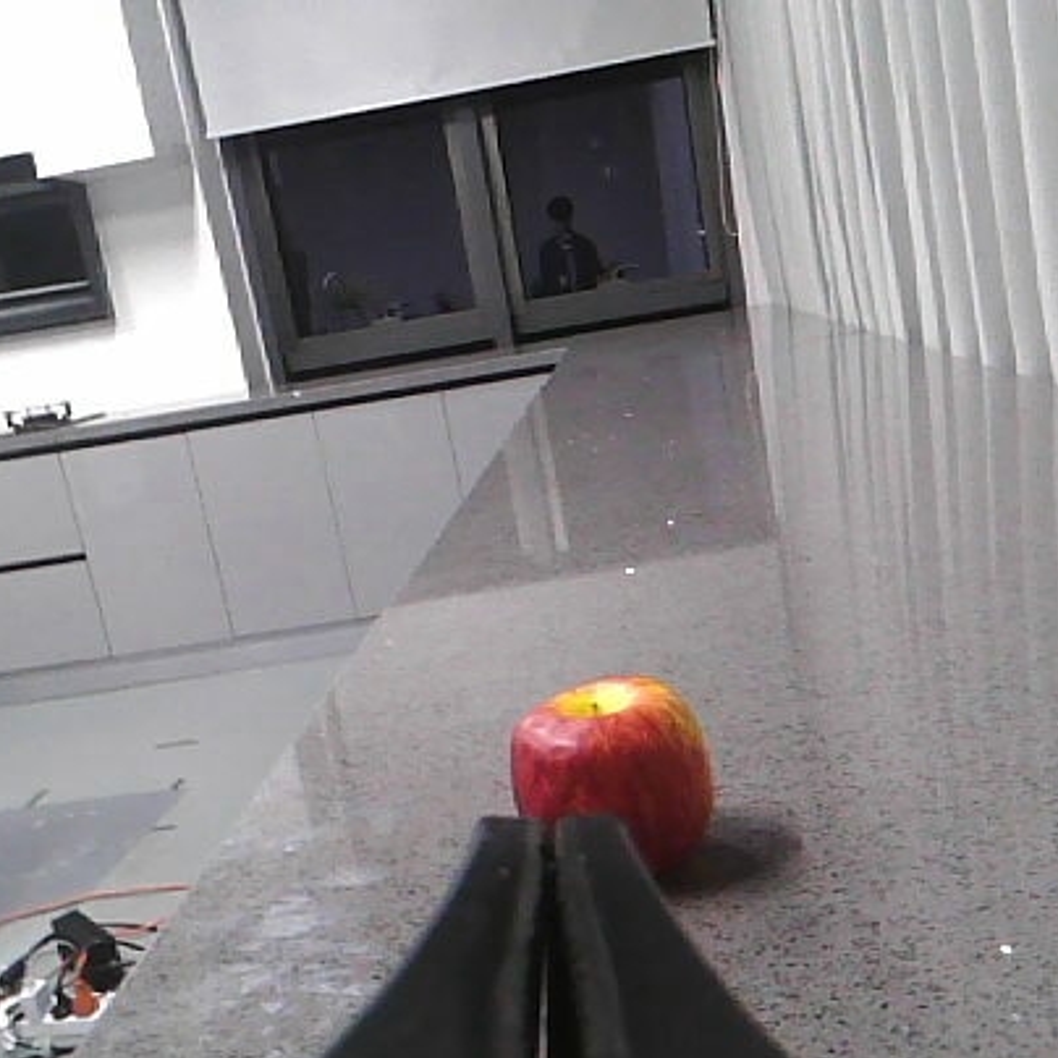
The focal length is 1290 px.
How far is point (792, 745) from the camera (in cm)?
54.9
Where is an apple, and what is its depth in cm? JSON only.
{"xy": [616, 745], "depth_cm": 42.7}
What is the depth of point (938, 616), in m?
0.69
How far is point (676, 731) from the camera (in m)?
0.44
